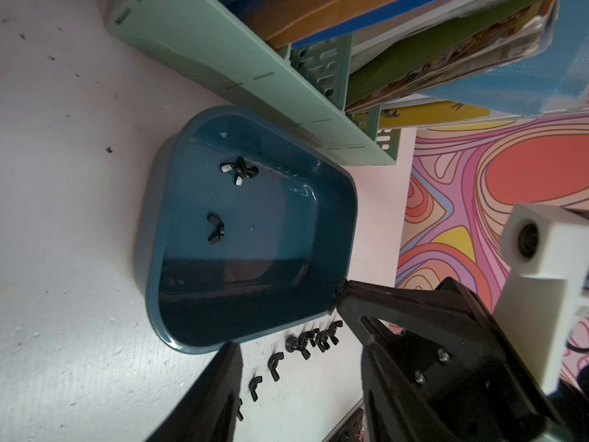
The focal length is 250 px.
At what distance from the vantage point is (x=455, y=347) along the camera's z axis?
14.1cm

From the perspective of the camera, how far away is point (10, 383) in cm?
15.2

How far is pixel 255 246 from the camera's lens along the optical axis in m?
0.281

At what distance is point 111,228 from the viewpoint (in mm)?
179

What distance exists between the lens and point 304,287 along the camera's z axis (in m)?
0.341

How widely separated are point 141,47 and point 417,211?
0.753m

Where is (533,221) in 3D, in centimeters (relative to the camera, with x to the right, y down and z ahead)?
(12.7, 0.0, 12.7)

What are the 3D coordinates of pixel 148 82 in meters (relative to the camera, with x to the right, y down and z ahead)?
(-0.108, -0.096, 0.184)

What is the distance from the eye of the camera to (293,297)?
311 mm

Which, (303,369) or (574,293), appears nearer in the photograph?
(574,293)

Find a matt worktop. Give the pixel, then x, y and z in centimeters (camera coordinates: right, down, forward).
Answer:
(41, 230), at (-15.2, 0.5, 15.3)

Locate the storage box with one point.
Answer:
(275,230)

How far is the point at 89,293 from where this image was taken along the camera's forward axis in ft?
0.573

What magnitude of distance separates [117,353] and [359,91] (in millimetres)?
316

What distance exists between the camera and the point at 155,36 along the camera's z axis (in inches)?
6.15

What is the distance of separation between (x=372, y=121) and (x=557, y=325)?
0.239 m

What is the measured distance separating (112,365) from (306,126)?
0.257m

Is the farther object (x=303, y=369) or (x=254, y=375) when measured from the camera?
(x=303, y=369)
